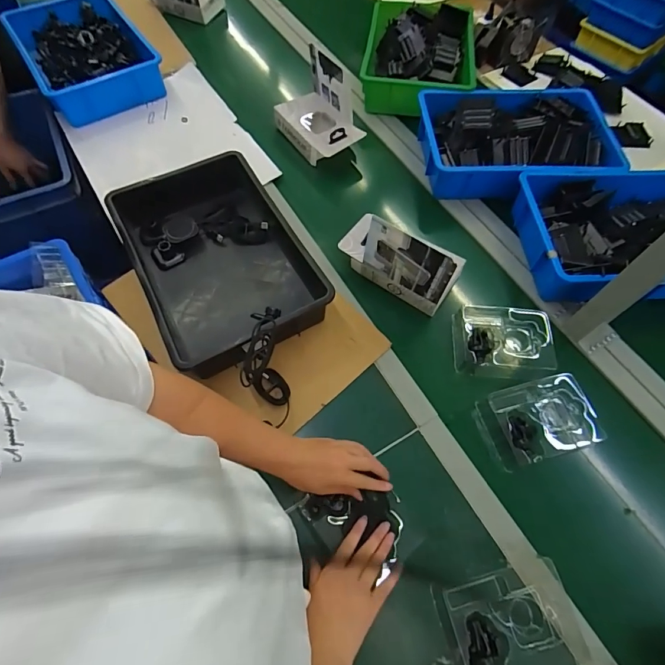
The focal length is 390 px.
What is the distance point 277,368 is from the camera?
0.67m

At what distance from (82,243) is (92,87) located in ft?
1.22

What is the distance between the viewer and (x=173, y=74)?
3.334 feet

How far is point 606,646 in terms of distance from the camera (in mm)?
511

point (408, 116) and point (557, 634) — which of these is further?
point (408, 116)

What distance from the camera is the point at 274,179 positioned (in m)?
0.89

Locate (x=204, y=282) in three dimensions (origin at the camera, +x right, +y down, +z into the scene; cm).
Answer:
(-25.1, -10.0, 76.9)

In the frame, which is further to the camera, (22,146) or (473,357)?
(22,146)

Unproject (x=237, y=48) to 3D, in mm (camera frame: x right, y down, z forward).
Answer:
(-318, -952, 1302)

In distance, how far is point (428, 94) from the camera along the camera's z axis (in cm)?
89.9

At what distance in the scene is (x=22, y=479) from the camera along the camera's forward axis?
0.592 feet

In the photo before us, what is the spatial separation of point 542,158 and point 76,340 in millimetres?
902

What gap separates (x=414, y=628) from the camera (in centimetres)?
52.4

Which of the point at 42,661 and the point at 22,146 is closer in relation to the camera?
the point at 42,661

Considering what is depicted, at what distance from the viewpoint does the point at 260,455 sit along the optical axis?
0.49 m

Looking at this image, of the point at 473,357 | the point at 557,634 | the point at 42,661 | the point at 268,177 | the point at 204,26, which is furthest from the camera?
the point at 204,26

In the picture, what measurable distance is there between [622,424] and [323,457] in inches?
22.14

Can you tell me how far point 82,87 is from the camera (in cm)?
92.0

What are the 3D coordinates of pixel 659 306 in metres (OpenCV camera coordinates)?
(0.643, -0.051, 0.750)

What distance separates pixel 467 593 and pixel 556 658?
0.12 m

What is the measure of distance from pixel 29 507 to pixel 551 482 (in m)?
0.64

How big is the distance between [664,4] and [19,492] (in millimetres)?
2124

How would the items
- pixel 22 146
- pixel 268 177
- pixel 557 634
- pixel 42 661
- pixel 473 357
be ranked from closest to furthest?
pixel 42 661, pixel 557 634, pixel 473 357, pixel 268 177, pixel 22 146
